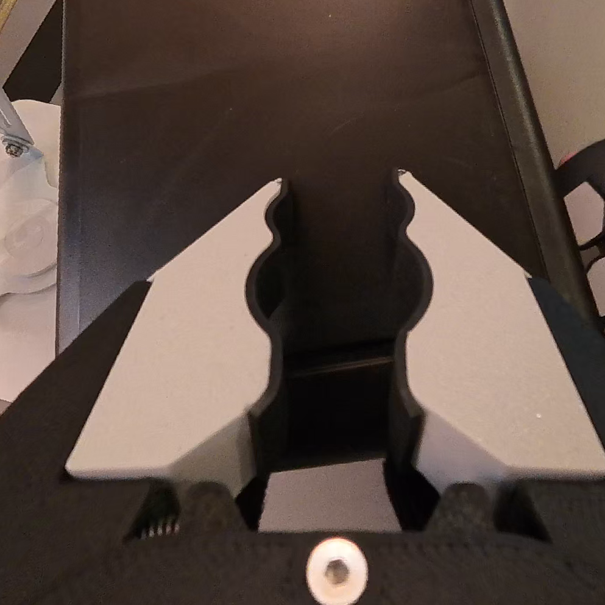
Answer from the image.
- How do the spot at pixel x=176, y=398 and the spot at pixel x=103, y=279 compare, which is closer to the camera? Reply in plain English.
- The closer one is the spot at pixel x=176, y=398.
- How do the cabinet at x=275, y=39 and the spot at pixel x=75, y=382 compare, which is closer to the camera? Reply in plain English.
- The closer one is the spot at pixel x=75, y=382.
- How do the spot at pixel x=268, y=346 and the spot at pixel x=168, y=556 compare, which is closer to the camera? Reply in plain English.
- The closer one is the spot at pixel x=168, y=556.
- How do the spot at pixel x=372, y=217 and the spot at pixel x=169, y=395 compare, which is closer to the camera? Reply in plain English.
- The closer one is the spot at pixel x=169, y=395.
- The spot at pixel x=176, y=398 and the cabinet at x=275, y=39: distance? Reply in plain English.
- I get 13.6 cm.
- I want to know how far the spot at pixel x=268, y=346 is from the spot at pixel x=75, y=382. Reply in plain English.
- About 2.9 cm, straight-line.
